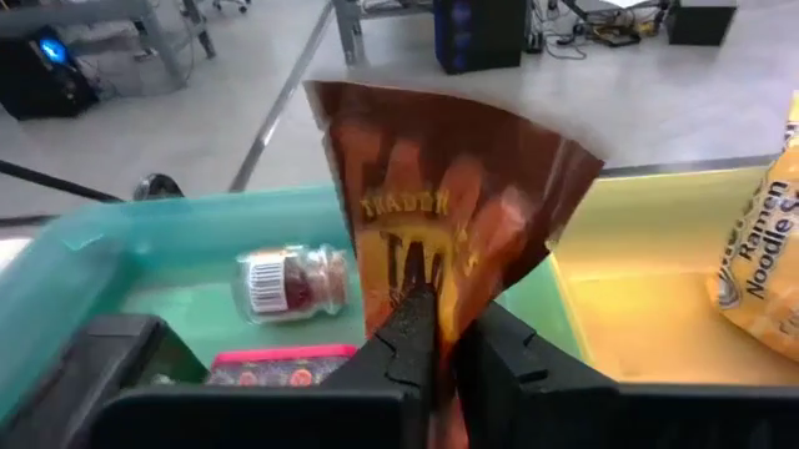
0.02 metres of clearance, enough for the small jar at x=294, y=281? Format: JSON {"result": false}
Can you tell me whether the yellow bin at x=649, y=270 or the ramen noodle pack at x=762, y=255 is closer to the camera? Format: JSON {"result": "ramen noodle pack"}
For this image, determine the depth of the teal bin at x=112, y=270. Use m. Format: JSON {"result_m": 0.239}
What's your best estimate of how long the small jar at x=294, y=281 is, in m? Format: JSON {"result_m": 0.058}
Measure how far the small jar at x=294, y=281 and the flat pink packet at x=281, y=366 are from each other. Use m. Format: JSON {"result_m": 0.055}
